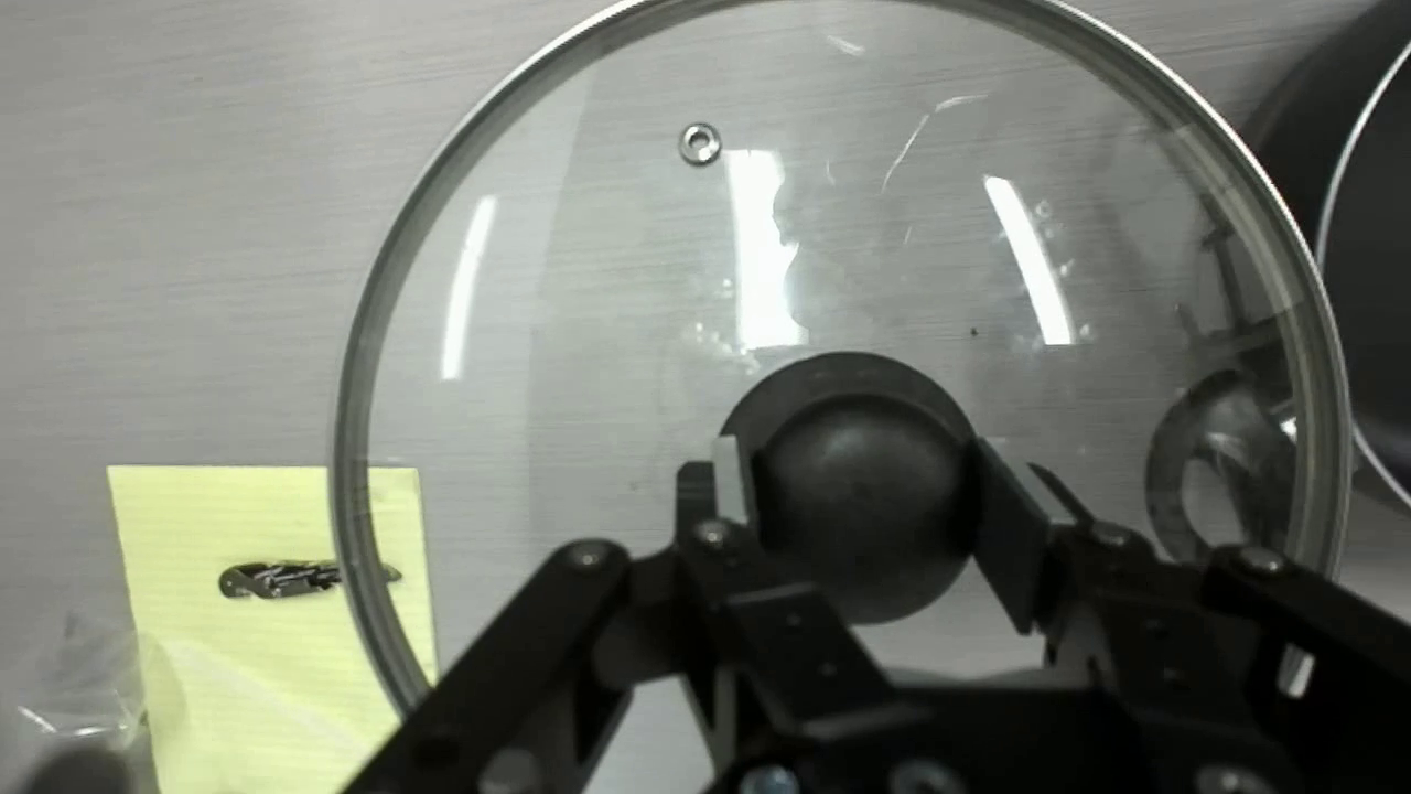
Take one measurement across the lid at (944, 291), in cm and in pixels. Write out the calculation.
Real span ≈ 24.3 cm
Opposite edges: (341, 382), (1300, 238)
Span in pixels = √((1300 − 341)² + (382 − 238)²) = 970 px
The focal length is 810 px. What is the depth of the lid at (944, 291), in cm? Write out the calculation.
Depth = focal length × real span / span in pixels = 810 × 24.3 / 970 = 20.3 cm
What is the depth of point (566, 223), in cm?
21.5
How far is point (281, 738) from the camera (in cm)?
54.4
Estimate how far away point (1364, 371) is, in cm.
37.4
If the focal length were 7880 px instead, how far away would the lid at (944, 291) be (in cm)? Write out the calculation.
Depth = focal length × real span / span in pixels = 7880 × 24.3 / 970 = 197.4 cm
